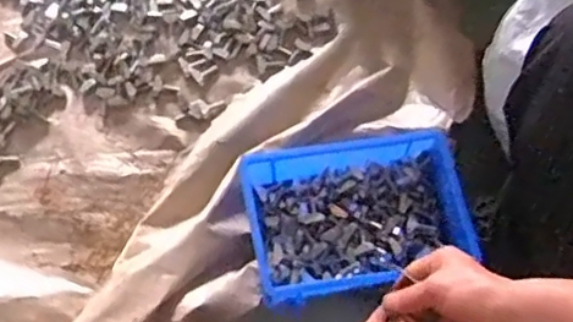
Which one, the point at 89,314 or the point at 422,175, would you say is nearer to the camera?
the point at 89,314

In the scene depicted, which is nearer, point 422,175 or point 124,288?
point 124,288

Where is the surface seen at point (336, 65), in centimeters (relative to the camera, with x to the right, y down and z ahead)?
(6.8, -13.0, 94.4)

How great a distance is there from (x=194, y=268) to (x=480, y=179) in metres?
0.351

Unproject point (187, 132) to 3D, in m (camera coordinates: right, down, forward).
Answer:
(-0.132, -0.037, 0.922)

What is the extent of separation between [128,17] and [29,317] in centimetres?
41.9

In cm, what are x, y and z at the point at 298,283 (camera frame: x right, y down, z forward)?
(1.4, 14.2, 80.6)

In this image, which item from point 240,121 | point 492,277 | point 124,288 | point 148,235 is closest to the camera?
point 492,277

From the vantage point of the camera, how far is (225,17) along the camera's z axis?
3.168 feet

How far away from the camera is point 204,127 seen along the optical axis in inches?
36.38

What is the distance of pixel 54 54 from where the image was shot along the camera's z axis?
946mm

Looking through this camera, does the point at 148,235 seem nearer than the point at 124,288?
No

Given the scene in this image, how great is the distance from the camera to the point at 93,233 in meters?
0.872

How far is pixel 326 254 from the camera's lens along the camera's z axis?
2.723 feet

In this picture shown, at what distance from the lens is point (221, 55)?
0.944 m

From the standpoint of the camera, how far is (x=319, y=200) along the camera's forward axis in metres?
0.859

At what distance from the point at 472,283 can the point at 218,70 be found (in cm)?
51.3

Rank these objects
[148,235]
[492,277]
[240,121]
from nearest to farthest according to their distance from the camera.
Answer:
[492,277]
[148,235]
[240,121]

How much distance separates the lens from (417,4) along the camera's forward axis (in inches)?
37.77

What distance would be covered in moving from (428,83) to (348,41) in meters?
0.131

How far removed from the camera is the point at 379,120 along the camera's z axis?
0.897 m

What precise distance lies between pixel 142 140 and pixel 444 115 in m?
0.393

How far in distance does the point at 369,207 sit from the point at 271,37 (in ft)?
0.913
